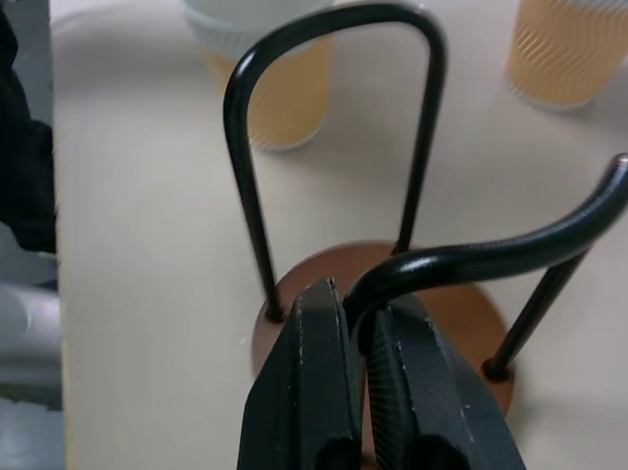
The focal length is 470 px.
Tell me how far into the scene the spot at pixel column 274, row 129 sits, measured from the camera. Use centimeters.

24.3cm

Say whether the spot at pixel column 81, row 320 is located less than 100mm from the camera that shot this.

No

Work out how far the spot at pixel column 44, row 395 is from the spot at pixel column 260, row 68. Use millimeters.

385mm

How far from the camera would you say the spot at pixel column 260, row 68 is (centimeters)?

10.3cm

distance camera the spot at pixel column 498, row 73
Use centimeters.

28.7cm

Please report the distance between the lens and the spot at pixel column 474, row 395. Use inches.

2.6in

